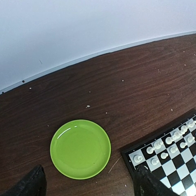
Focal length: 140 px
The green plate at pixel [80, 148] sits 32.9 cm from the camera.
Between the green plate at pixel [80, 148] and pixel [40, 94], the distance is 21.9 cm.
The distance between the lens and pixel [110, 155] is 32.5 cm.
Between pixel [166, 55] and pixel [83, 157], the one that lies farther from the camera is pixel [166, 55].
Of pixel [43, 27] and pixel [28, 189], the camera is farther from pixel [43, 27].
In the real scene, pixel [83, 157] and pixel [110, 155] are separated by 6.7 cm, point to point.
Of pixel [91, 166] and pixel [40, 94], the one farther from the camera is pixel [40, 94].
